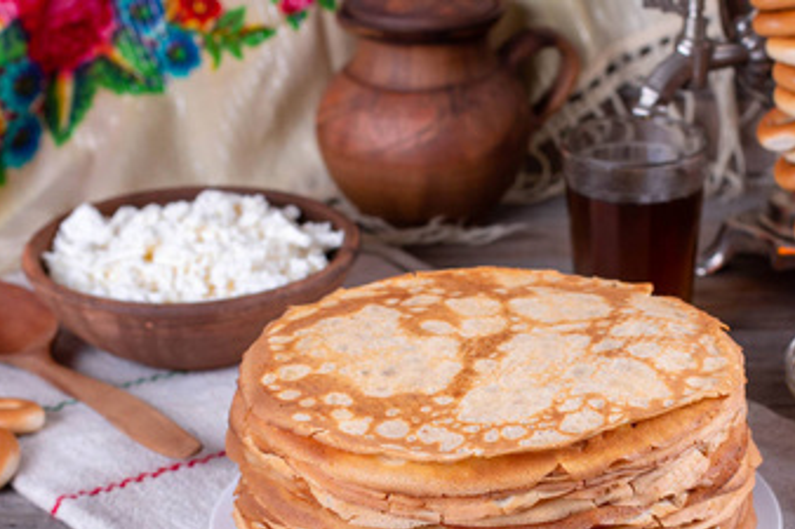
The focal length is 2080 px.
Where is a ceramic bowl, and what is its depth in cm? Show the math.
Position in the image: (186, 320)
Opposite edges: (57, 313), (346, 271)
Apparent size = √((346 - 57)² + (313 - 271)²) = 292 px
Physical size ≈ 14.4 cm
Distance from the camera = focal length × physical size / apparent size = 2080 × 14.4 / 292 = 102.6 cm
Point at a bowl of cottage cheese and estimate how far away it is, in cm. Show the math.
Position in the image: (186, 269)
Opposite edges: (34, 285), (356, 250)
Apparent size = √((356 - 34)² + (285 - 250)²) = 324 px
Physical size ≈ 16.3 cm
Distance from the camera = focal length × physical size / apparent size = 2080 × 16.3 / 324 = 104.6 cm
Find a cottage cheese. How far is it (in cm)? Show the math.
Position in the image: (189, 250)
Opposite edges: (45, 257), (342, 240)
Apparent size = √((342 - 45)² + (257 - 240)²) = 297 px
Physical size ≈ 15.1 cm
Distance from the camera = focal length × physical size / apparent size = 2080 × 15.1 / 297 = 105.8 cm
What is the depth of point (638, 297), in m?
0.899
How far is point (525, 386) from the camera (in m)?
0.821
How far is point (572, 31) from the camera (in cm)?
126.8
